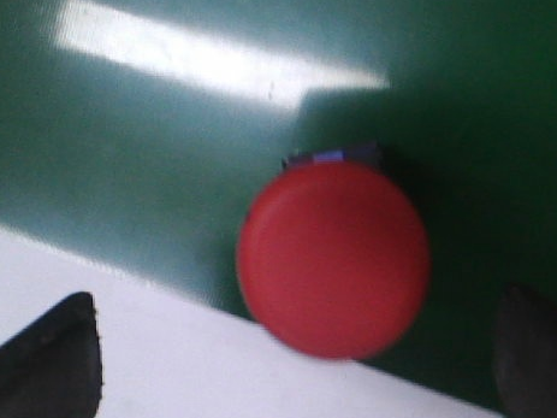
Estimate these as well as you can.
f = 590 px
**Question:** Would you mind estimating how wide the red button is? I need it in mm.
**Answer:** About 40 mm

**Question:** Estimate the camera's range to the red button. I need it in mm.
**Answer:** About 121 mm

